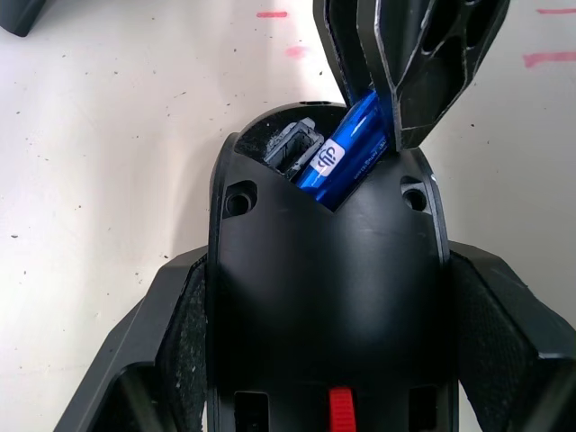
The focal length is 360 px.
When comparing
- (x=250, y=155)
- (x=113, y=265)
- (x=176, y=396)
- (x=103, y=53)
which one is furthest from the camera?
(x=103, y=53)

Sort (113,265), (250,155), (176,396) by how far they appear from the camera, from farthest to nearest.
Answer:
(113,265) > (250,155) > (176,396)

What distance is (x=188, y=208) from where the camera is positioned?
0.113 meters

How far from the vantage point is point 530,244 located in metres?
0.107

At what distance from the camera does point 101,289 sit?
107 millimetres

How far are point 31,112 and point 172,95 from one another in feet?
0.172

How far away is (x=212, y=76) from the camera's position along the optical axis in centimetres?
12.9

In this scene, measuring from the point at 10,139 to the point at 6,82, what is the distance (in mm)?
26

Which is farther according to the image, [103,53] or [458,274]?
[103,53]

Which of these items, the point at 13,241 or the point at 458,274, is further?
the point at 13,241

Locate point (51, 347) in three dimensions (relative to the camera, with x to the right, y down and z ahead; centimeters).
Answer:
(-7.1, 3.9, 10.3)

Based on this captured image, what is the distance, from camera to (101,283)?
0.353 ft

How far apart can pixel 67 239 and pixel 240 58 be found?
8.8cm

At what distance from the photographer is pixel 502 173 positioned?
0.113m

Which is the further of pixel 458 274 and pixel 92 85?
pixel 92 85

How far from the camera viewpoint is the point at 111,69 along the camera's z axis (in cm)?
13.0

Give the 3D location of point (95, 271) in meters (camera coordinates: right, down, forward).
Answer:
(-0.060, 0.018, 0.109)

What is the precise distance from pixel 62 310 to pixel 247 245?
68 mm

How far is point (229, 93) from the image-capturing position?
4.98 inches

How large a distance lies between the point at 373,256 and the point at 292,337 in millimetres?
26

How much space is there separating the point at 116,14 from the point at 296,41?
0.073 m

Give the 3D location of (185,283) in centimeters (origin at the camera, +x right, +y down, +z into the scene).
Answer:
(-2.1, 1.4, 7.3)

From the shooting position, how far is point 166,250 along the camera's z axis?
11.0 cm
